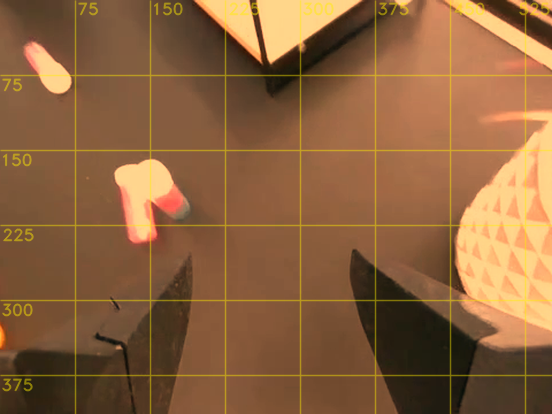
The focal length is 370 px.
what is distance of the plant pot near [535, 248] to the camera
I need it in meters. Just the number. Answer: 0.182
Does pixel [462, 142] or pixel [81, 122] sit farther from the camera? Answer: pixel [81, 122]
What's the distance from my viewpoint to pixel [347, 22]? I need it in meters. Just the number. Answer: 0.348
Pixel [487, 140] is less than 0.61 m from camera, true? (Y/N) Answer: Y
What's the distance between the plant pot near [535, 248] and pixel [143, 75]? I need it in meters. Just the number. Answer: 0.369
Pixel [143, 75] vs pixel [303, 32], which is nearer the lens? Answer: pixel [303, 32]
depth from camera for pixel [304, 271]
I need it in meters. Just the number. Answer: 0.294
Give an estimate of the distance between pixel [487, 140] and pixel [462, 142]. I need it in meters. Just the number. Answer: 0.018
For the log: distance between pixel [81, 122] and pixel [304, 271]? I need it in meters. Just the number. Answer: 0.276
